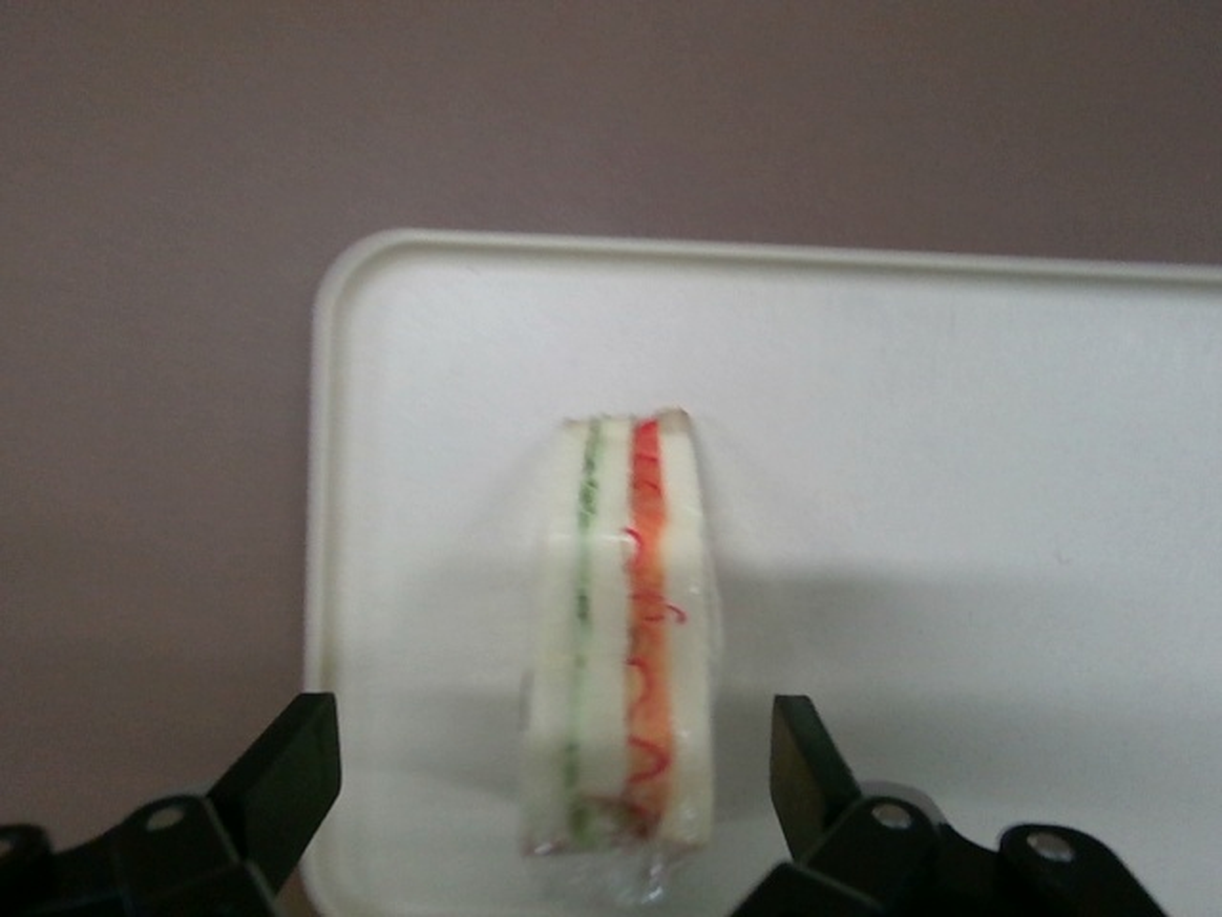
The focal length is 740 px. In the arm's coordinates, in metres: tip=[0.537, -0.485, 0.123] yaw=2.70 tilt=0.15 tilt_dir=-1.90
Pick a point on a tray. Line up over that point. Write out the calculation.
Tray: pixel (955, 419)
Spot straight below the gripper: (570, 669)
Offset right in the image ≈ 0.137 m
Offset up in the image ≈ 0.066 m
Image right, in the arm's axes = (cos(yaw), sin(yaw)) = (cos(2.70), sin(2.70)) = (-0.904, 0.427)
Image up, in the arm's axes = (-sin(yaw), cos(yaw)) = (-0.427, -0.904)
Move = offset right * image right + offset up * image up = 0.137 * (-0.904, 0.427) + 0.066 * (-0.427, -0.904) = (-0.152, -0.001) m
Goal = tip + move = (0.537, -0.485) + (-0.152, -0.001) = (0.385, -0.486) m
Distance to move = sqrt((-0.152)^2 + (-0.001)^2) = 0.152 m
Lined up before moving (within 0.02 m)? 0.152 >= 0.02, so no
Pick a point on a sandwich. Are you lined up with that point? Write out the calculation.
Sandwich: pixel (623, 631)
Spot straight below the gripper: (570, 669)
Offset right in the image ≈ 0.014 m
Offset up in the image ≈ 0.008 m
Image right, in the arm's axes = (cos(yaw), sin(yaw)) = (cos(2.70), sin(2.70)) = (-0.904, 0.427)
Image up, in the arm's axes = (-sin(yaw), cos(yaw)) = (-0.427, -0.904)
Move = offset right * image right + offset up * image up = 0.014 * (-0.904, 0.427) + 0.008 * (-0.427, -0.904) = (-0.016, -0.001) m
Goal = tip + move = (0.537, -0.485) + (-0.016, -0.001) = (0.521, -0.486) m
Distance to move = sqrt((-0.016)^2 + (-0.001)^2) = 0.016 m
Lined up (within 0.02 m)? 0.016 < 0.02, so yes
